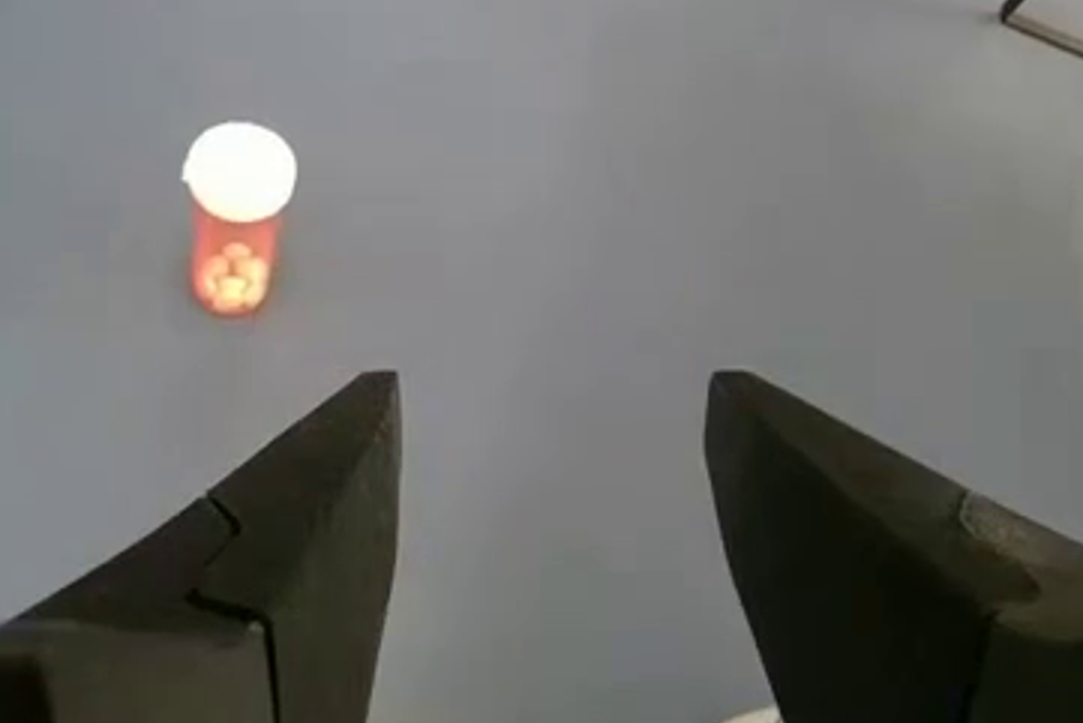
Without touching the camera, which way should the white cap at pixel (x=241, y=163) be moved sideways so that it's centred horizontally in the frame? -> right
Looking at this image, is the white cap at pixel (x=241, y=163) too wide for a gripper whose fingers open to 7 centimetres? -> nope
